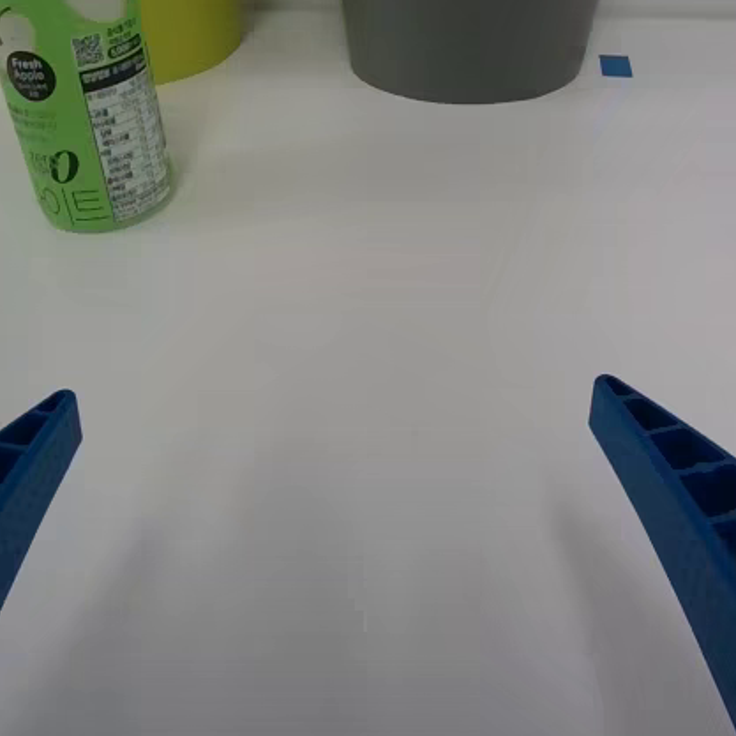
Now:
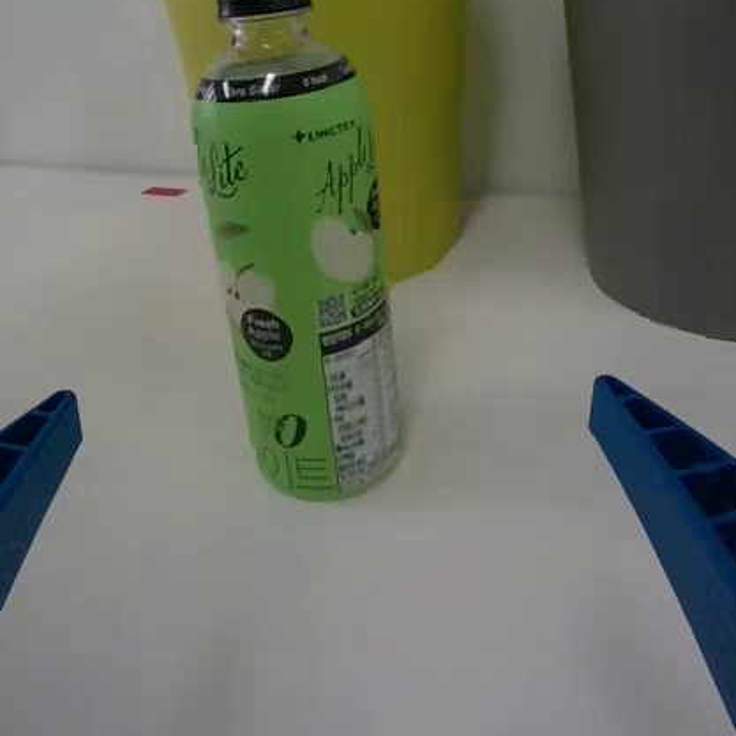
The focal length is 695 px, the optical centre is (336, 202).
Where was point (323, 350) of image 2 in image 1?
[85, 87]
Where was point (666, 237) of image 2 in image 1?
[398, 18]
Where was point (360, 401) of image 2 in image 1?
[126, 137]
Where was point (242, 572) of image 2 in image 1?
[30, 284]
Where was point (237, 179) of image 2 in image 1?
out of view
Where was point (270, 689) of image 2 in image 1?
[54, 347]
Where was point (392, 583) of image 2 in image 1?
[158, 276]
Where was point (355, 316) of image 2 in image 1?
[112, 57]
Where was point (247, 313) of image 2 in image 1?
[11, 56]
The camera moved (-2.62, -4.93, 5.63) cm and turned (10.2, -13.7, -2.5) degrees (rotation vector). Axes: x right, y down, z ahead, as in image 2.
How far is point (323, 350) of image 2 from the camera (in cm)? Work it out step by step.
Same point in image 1: (85, 87)
Lens distortion: small
With the camera's turn undone = (85, 87) rotated by (-10.2, 13.7, 2.5) degrees = (266, 208)
Parallax in y = 208 - 350 = -142 px
Pixels from centre = 208 - 202 = 6 px
Depth = (focal length * move down - pixels from centre * move ahead) / parallax = (695 * (-4.93) - 6 * 5.63) / (-142) = (-3426.35 - 33.78) / (-142) = -3460.13 / (-142) = 24.4 cm
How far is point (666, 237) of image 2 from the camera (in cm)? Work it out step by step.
Same point in image 1: (398, 18)
Lens distortion: small
With the camera's turn undone = (398, 18) rotated by (-10.2, 13.7, 2.5) degrees = (574, 147)
Parallax in x = 574 - 666 = -92 px
Pixels from centre = 574 - 336 = 238 px
Depth = (focal length * move right - pixels from centre * move ahead) / parallax = (695 * (-2.62) - 238 * 5.63) / (-92) = (-1820.9 - 1339.94) / (-92) = -3160.84 / (-92) = 34.4 cm
